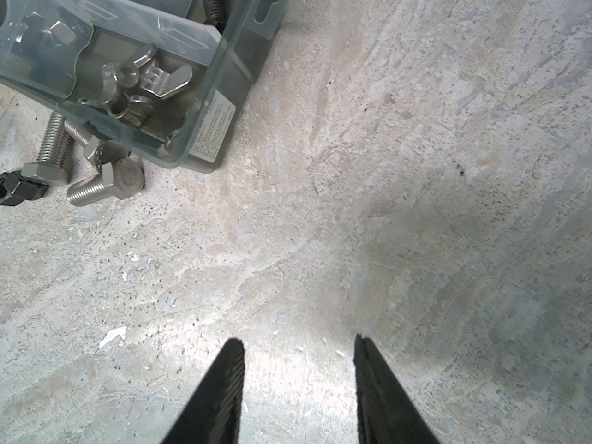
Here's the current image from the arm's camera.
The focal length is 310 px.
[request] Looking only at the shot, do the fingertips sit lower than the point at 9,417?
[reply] no
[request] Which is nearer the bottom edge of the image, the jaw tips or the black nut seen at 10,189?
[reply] the jaw tips
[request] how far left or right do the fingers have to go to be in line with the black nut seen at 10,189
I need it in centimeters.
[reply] left by 19.4cm
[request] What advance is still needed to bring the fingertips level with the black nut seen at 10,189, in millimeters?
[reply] 128mm
